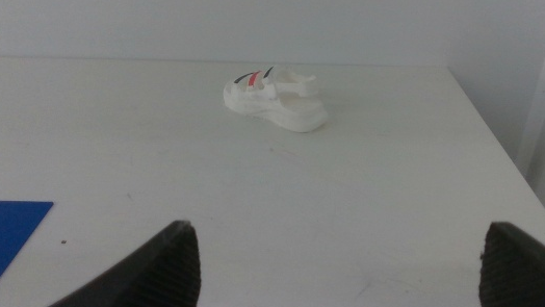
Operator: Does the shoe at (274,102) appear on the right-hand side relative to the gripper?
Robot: no
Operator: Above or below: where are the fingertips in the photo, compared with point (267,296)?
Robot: above
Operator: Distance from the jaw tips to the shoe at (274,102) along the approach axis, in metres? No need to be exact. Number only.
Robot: 0.36
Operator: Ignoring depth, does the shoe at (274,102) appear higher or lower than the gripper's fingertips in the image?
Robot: higher
